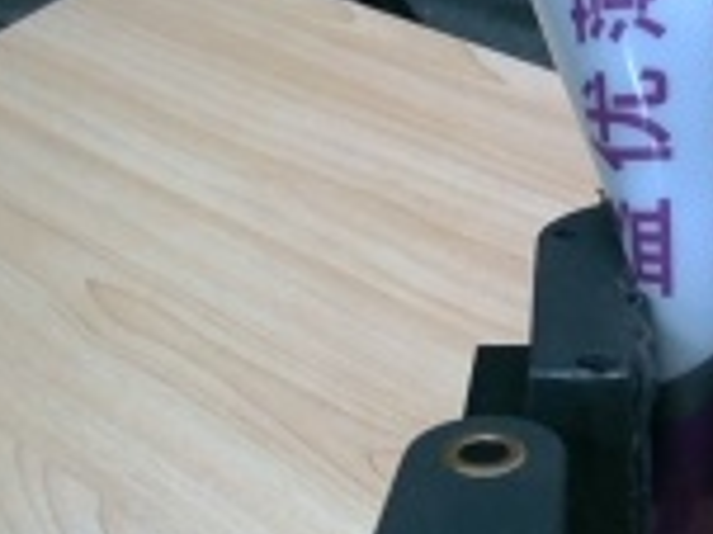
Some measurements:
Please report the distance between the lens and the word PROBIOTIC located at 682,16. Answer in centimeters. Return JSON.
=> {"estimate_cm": 7.2}
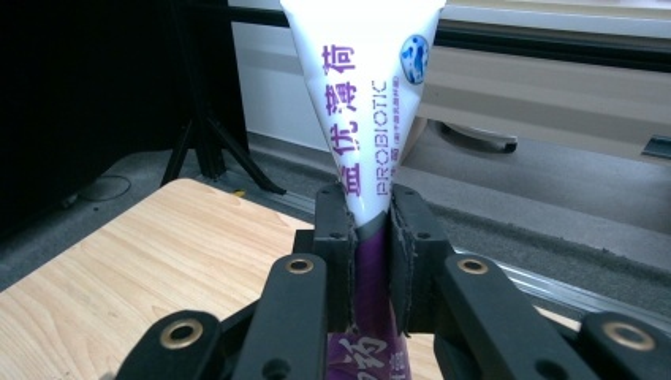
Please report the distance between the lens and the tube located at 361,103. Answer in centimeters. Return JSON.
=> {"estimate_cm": 8.2}
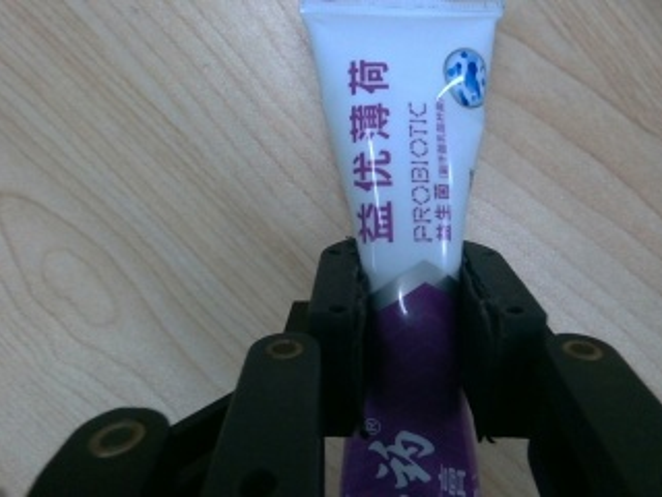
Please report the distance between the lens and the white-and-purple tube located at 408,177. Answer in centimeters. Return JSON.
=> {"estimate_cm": 8.0}
